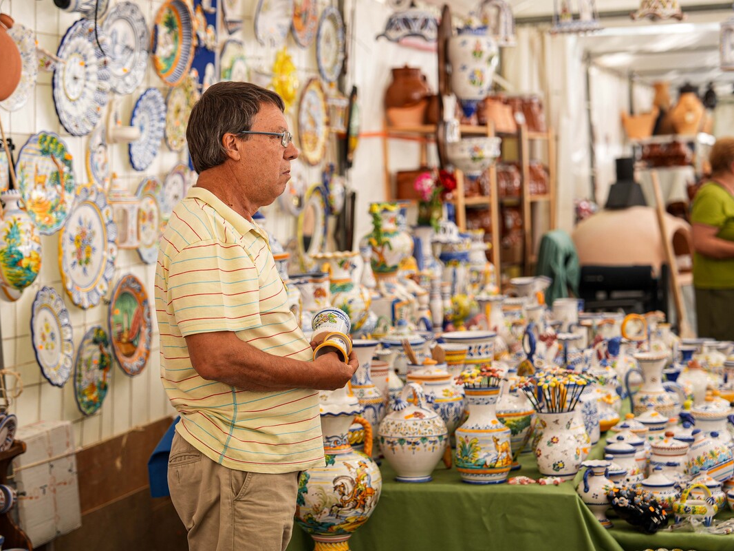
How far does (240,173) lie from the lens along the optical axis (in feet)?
5.79

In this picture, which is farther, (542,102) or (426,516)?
(542,102)

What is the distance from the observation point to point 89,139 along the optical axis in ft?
9.97

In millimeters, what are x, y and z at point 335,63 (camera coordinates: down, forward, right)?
(-1131, 4965, -169)

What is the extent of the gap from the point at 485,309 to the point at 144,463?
4.77ft

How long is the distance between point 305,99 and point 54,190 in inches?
77.5

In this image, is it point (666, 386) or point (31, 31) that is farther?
point (666, 386)

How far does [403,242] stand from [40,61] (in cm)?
153

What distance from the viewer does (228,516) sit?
5.82 ft

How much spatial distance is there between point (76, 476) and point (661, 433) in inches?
69.3

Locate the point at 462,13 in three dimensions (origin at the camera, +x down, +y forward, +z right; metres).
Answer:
(-1.90, 6.78, 0.70)

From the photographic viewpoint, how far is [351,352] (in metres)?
1.90

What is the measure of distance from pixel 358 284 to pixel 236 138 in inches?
67.2

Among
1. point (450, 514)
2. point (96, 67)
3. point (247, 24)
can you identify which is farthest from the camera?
point (247, 24)

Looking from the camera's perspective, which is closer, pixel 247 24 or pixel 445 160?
pixel 247 24

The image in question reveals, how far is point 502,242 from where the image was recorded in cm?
709

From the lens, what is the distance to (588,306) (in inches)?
242

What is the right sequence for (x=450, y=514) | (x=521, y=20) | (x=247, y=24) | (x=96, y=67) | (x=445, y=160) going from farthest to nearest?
1. (x=521, y=20)
2. (x=445, y=160)
3. (x=247, y=24)
4. (x=96, y=67)
5. (x=450, y=514)

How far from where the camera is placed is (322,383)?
5.81 ft

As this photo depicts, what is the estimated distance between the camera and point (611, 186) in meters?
7.48

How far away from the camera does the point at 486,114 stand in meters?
6.58

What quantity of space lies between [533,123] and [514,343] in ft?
12.8

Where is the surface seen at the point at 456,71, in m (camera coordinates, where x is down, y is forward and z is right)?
(-1.09, 4.99, 0.48)
